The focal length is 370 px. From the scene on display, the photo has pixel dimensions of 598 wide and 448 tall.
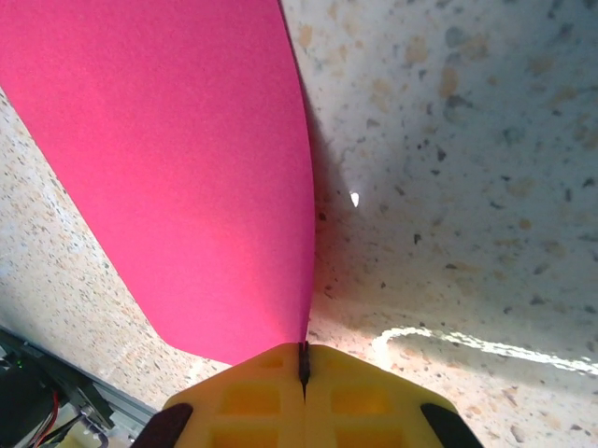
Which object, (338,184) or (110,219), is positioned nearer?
(338,184)

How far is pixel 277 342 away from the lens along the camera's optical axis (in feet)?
0.392

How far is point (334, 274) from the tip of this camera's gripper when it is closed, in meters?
0.024

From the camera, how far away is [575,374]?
0.242 feet

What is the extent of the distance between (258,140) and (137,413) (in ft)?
1.000

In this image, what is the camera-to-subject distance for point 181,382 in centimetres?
19.9

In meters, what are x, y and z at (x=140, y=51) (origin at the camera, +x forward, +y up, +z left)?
(0.084, 0.041, 0.037)

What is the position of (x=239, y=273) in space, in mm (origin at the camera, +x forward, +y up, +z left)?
(111, -14, 18)

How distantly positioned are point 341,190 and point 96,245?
129mm

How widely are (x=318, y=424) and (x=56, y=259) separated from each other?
7.69 inches

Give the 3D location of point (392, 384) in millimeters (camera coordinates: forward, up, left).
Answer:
(69, -30, -18)

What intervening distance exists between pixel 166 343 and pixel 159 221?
3.29 inches

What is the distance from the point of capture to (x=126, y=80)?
92 millimetres

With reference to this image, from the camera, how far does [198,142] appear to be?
0.090 m

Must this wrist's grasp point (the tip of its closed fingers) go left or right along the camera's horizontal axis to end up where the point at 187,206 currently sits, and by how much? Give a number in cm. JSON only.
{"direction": "left", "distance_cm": 3.4}

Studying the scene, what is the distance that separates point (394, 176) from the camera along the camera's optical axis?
0.071 m

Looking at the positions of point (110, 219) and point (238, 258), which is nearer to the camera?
point (238, 258)

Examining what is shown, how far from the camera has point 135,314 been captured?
18.0cm

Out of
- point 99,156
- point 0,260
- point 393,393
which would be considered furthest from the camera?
point 0,260

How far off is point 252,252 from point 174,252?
0.037m

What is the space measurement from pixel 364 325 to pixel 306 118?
5.7cm

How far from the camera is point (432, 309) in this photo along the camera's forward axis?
84 mm

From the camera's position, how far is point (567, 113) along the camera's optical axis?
52mm

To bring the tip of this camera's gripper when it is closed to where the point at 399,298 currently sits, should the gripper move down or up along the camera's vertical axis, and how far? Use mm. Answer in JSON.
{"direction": "up", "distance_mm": 18}

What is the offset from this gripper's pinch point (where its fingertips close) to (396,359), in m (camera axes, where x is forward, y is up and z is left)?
(0.006, -0.001, -0.025)

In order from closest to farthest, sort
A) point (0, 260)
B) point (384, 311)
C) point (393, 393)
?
point (393, 393) → point (384, 311) → point (0, 260)
